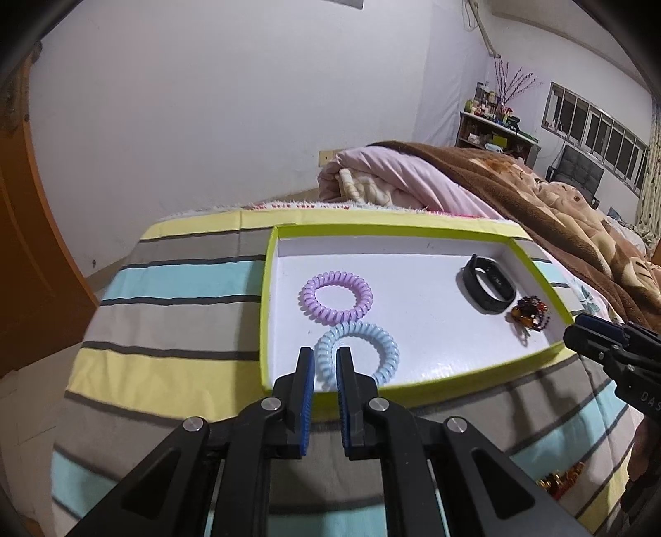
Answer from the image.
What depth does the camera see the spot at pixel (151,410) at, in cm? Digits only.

12.4

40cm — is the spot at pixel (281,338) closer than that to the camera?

Yes

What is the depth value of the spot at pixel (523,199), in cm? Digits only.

48.0

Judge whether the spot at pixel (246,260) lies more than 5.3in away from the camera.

Yes

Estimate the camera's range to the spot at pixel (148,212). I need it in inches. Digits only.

33.9

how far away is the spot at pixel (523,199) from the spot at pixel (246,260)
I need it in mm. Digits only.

662

